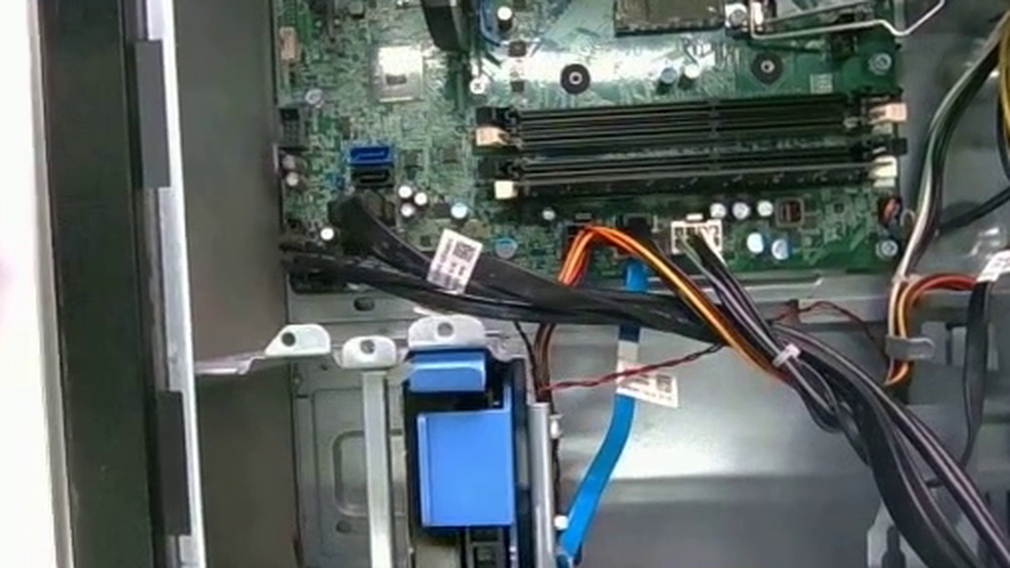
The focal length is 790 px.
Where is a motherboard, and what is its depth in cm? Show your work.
Location: (526, 54)
Endpoints: (279, 59), (897, 59)
Span in pixels = 897 - 279 = 618 px
True span ~ 24.3 cm
Depth = focal length * true span / span in pixels = 790 * 24.3 / 618 = 31.1 cm
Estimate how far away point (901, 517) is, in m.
0.217
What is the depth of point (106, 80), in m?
0.166
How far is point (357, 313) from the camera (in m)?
0.334
